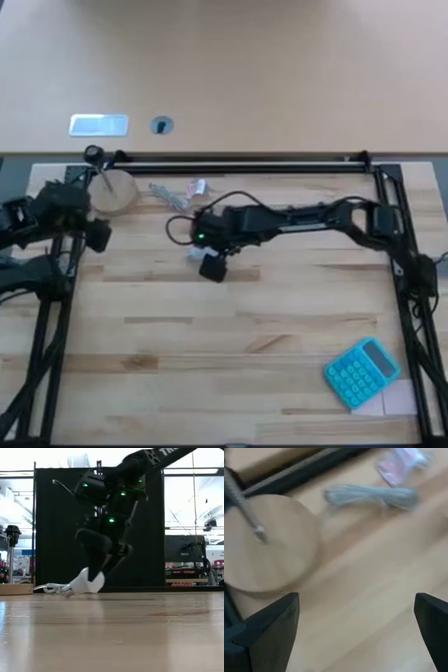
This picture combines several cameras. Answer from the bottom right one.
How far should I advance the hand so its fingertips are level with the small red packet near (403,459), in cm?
Estimated 27.6 centimetres.
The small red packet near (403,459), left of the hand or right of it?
My answer: right.
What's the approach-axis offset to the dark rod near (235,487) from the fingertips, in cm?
The dark rod near (235,487): 10.1 centimetres.
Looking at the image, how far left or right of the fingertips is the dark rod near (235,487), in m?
0.098 metres to the left to line up with the dark rod near (235,487).
